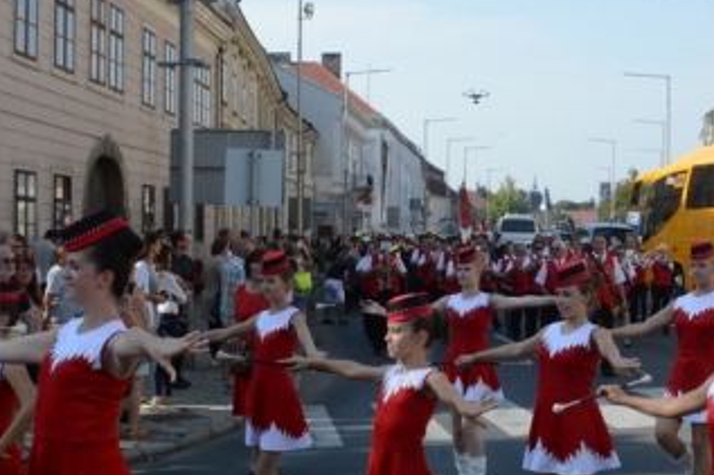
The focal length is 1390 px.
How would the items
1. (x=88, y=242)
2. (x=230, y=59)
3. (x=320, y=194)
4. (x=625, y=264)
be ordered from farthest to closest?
(x=320, y=194) > (x=230, y=59) > (x=625, y=264) > (x=88, y=242)

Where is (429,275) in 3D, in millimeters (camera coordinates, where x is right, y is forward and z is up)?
(1549, 29662, -820)

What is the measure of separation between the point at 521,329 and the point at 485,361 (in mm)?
19282

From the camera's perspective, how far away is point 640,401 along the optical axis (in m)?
5.27

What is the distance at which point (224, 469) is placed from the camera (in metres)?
11.9

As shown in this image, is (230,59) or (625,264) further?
(230,59)

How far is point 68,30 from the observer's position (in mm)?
26949

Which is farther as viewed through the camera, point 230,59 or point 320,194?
point 320,194

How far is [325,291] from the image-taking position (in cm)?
3069

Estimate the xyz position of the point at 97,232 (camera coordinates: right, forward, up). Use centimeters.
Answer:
(-90, 498, 1)

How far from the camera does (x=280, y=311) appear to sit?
8.39m

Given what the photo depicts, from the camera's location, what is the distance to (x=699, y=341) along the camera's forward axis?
9.07 metres

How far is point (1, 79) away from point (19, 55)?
96 cm

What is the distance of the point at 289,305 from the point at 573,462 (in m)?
2.04

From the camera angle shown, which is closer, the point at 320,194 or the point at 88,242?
the point at 88,242

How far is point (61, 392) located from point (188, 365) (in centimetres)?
1458

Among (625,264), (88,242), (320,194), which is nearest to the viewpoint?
(88,242)

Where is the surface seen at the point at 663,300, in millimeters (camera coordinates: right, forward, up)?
(7037, 31388, -1451)

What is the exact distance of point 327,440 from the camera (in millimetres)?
13432

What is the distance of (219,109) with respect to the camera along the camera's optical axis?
4334 centimetres

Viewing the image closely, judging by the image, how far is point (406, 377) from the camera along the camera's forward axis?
5.97 metres

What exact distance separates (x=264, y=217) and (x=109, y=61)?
2176 centimetres

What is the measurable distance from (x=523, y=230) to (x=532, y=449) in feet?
217
